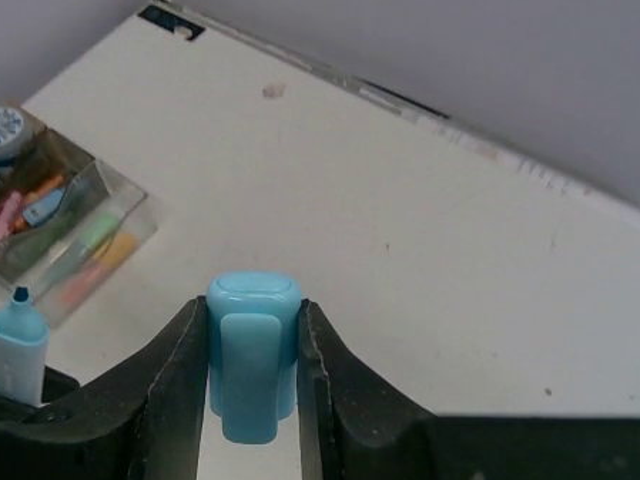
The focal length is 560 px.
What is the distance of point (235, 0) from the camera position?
2.520 feet

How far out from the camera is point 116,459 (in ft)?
0.188

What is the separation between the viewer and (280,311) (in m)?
0.135

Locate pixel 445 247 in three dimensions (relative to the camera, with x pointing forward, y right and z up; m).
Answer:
(0.603, 0.132, -0.008)

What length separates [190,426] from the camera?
105 millimetres

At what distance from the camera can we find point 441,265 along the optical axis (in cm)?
59.1

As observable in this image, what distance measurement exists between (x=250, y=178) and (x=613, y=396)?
0.429 meters

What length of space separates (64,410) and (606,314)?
586 mm

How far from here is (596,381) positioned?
0.529 metres

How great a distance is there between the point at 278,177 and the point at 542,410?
1.194ft

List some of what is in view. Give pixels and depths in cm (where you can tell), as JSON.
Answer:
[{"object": "pale blue cap", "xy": [250, 316], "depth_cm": 13.2}, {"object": "clear bins", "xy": [138, 205]}]

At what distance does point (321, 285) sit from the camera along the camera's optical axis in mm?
578

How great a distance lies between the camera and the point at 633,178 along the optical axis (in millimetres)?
631

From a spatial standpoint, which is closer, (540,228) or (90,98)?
(540,228)

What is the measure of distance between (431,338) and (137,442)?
0.506 metres

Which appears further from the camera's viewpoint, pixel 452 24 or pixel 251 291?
pixel 452 24

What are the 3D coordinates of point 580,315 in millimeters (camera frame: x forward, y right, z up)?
(564, 255, -75)

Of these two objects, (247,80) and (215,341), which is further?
(247,80)
